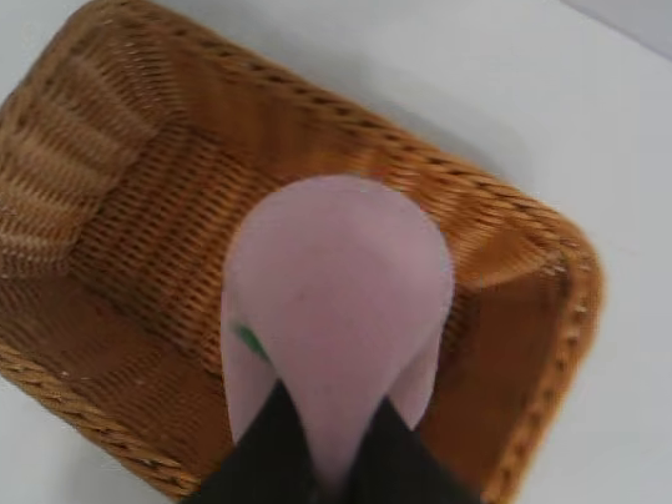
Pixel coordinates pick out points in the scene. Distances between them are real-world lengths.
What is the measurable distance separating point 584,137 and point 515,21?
8.1 centimetres

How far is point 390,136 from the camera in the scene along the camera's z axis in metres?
0.291

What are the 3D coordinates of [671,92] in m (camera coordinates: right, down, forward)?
(0.193, -0.092, 0.373)

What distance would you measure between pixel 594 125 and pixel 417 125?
10.0 cm

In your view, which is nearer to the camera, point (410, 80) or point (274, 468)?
point (274, 468)

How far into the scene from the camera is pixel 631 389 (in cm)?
34.1

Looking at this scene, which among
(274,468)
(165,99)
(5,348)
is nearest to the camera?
(274,468)

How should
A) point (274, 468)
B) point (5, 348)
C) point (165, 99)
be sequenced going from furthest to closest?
1. point (165, 99)
2. point (5, 348)
3. point (274, 468)

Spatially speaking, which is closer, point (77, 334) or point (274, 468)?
point (274, 468)

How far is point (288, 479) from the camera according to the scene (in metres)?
0.079

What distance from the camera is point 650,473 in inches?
13.11

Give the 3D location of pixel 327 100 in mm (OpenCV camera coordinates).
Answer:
(-4, -70, 294)

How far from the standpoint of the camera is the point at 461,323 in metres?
0.356

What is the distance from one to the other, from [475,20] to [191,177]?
0.193 m

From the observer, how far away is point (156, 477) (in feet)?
0.845

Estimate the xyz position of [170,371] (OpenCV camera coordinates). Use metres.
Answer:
(-0.084, 0.060, 0.323)

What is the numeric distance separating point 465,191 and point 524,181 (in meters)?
0.089

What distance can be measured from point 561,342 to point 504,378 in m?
0.034

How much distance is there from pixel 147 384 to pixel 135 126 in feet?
0.475

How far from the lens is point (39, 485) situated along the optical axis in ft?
1.136

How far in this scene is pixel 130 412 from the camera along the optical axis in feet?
0.910

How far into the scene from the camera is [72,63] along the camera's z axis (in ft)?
0.993
